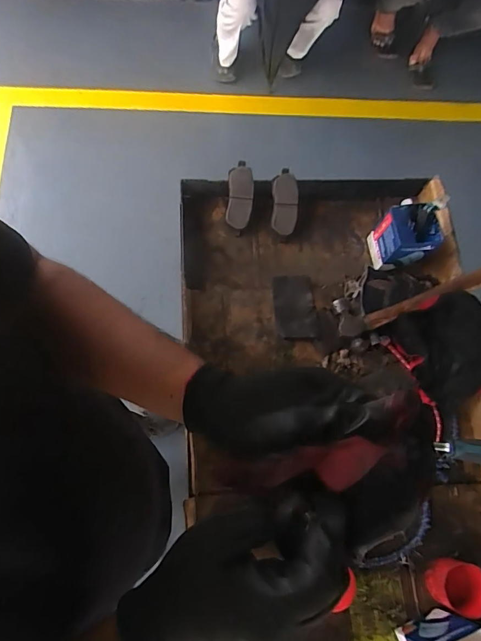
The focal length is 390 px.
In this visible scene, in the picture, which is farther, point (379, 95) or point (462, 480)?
point (379, 95)

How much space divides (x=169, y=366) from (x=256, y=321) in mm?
377

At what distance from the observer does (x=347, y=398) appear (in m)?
0.277

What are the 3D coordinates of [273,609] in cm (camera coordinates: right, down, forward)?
(1.8, 16.1, 20.3)

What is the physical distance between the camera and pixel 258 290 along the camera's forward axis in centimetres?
69.4

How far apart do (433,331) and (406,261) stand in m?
0.134

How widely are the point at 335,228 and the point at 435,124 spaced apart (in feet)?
6.904

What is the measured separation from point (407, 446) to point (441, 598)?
46.4 cm

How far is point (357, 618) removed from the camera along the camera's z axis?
20.76 inches

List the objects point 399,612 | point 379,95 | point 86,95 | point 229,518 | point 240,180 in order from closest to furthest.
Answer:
point 229,518 → point 399,612 → point 240,180 → point 86,95 → point 379,95

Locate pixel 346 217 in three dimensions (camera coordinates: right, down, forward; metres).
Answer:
(0.198, -0.190, 0.798)

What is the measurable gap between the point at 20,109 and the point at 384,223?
2.012 metres

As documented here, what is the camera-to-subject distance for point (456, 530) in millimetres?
601

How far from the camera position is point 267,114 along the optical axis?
2.133 m

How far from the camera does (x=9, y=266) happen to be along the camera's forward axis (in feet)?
1.014

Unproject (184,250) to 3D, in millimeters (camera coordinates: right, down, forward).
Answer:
(-104, -121, 707)

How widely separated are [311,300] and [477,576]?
466mm

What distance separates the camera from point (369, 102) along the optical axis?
2332 mm

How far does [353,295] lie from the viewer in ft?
2.377

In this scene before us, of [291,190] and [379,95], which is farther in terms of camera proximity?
[379,95]

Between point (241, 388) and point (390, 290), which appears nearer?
point (241, 388)

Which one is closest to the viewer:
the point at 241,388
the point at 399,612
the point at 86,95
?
the point at 241,388

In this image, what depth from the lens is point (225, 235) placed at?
730 mm
